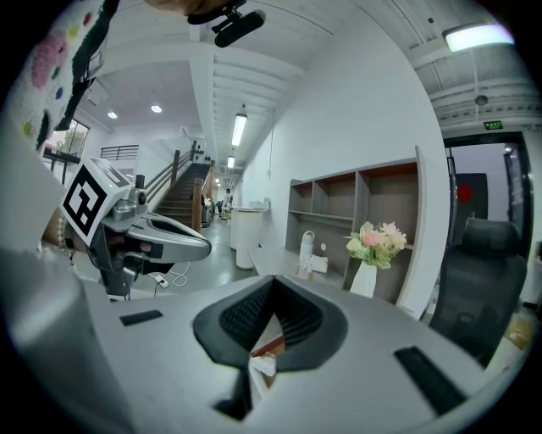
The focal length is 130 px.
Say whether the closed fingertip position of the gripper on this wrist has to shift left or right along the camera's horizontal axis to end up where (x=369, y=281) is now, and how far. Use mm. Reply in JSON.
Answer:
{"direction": "right", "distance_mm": 285}

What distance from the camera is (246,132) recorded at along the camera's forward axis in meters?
2.835

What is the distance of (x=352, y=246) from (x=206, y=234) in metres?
3.329

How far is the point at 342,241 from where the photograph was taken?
682 millimetres

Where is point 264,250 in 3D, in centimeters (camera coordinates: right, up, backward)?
(-8.7, -30.1, -100.9)

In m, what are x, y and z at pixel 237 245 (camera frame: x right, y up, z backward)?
(-0.473, -0.401, -1.533)

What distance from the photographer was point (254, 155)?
2984 mm

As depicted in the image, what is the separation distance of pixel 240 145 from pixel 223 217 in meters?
2.581

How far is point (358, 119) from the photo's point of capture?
559 millimetres

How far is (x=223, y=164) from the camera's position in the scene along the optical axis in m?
4.466

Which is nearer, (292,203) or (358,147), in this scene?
(358,147)

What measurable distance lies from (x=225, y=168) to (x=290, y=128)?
379.1 cm

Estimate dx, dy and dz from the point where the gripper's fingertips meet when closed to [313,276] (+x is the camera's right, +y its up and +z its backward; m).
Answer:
(0.214, -0.290, -0.528)

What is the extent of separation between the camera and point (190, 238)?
143 mm

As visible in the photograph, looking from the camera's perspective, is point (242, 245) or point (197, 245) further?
point (242, 245)

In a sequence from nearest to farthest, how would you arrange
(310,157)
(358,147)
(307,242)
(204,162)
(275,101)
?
(358,147), (307,242), (310,157), (275,101), (204,162)

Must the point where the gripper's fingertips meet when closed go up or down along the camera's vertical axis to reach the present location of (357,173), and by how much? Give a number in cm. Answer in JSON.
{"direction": "up", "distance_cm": 22.3}

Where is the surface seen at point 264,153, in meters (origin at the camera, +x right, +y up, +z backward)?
(-0.204, 1.135, -2.272)

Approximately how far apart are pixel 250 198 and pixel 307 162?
232.4 cm

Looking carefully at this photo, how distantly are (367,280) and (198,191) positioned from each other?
9.509 ft

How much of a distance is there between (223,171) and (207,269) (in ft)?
13.209

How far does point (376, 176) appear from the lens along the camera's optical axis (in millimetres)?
479

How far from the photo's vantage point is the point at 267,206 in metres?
1.633

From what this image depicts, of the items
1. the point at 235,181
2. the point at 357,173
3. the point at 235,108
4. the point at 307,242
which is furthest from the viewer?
the point at 235,181

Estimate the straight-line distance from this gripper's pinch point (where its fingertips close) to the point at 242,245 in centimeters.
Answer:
147.4

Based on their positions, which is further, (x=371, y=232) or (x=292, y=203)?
(x=292, y=203)

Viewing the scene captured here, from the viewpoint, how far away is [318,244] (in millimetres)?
876
